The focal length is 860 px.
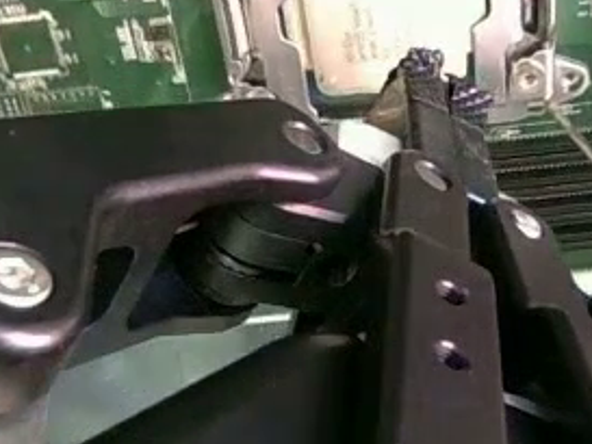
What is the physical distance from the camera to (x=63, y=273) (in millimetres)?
75

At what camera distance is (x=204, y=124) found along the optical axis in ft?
0.343

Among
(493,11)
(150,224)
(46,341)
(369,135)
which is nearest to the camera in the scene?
(46,341)

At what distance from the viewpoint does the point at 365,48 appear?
21.0 centimetres

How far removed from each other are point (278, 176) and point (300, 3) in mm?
112

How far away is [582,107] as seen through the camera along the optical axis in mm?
225

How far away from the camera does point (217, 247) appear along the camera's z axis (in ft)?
0.355

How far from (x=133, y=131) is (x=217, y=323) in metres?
0.028

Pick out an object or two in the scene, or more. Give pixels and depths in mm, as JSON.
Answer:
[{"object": "cpu", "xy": [378, 5], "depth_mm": 204}]

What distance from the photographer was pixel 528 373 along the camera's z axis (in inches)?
3.86

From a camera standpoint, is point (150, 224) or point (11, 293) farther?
point (150, 224)

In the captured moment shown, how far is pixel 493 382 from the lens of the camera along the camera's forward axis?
3.18 inches

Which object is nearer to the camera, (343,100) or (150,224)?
(150,224)

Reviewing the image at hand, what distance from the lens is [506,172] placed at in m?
0.236

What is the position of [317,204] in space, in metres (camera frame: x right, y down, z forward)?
(0.003, -0.002, 0.110)

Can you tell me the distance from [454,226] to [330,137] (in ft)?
0.069

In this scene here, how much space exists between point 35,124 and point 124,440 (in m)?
0.037

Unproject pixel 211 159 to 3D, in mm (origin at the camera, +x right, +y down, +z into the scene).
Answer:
(-10, -7, 99)
